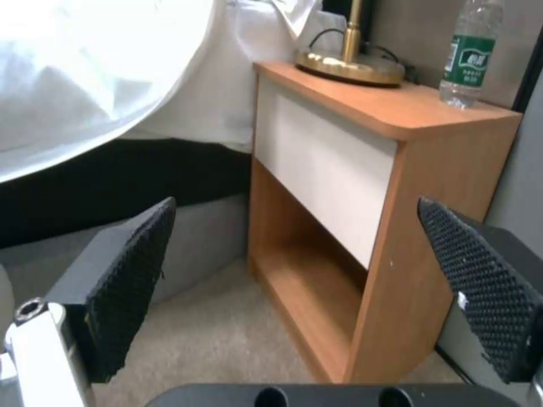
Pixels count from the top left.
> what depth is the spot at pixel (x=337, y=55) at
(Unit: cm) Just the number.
56.1
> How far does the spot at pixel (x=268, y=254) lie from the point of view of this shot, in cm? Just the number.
77.4
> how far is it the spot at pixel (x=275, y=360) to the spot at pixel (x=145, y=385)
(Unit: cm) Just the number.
26.9
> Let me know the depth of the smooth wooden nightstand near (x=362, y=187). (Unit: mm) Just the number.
396
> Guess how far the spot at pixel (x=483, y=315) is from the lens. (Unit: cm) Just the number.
8.4
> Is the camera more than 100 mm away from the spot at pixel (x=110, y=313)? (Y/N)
N
